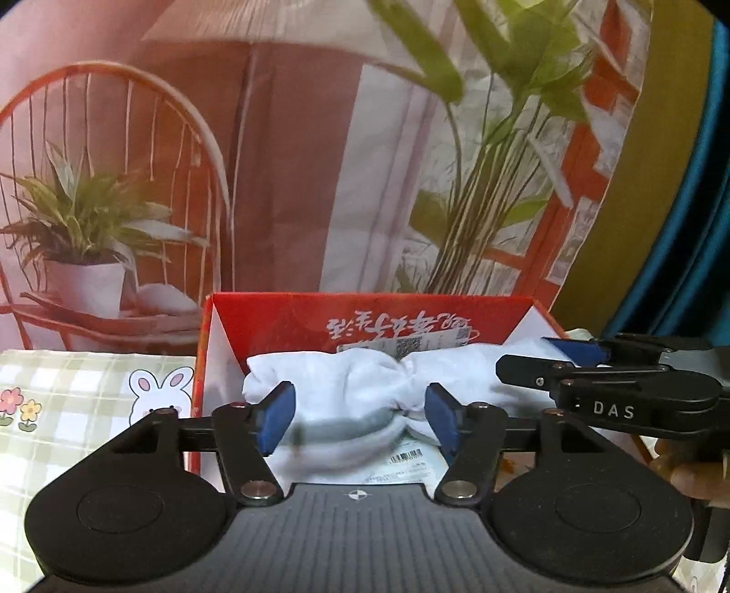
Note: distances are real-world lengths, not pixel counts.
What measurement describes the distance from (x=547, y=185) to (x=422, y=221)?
0.628 ft

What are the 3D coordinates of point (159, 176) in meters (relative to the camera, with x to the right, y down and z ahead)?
(-0.225, -0.143, 0.318)

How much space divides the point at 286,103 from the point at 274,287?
244 mm

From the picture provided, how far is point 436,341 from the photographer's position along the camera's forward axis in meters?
0.325

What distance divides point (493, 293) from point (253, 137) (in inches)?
15.61

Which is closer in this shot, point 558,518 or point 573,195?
point 558,518

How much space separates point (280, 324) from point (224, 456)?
0.215 metres

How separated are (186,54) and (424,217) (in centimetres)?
35.4

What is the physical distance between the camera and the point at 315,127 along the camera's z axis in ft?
1.112

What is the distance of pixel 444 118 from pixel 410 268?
0.697 feet

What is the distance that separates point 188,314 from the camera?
0.419 m

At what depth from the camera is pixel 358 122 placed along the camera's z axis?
33.9 centimetres

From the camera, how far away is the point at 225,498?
0.055 metres

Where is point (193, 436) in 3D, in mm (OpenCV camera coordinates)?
(-47, 38, 83)

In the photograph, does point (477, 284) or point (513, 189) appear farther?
point (477, 284)

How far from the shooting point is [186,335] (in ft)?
1.410

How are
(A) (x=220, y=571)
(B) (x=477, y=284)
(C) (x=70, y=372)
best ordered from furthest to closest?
(B) (x=477, y=284)
(C) (x=70, y=372)
(A) (x=220, y=571)

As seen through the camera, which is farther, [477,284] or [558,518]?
[477,284]

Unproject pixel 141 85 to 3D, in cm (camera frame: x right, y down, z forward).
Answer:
(-23.6, -23.8, 25.5)

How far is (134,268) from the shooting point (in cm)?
36.6

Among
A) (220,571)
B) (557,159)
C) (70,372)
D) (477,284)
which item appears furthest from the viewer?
(477,284)

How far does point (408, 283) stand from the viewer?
0.489 m

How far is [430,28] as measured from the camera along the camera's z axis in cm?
27.3
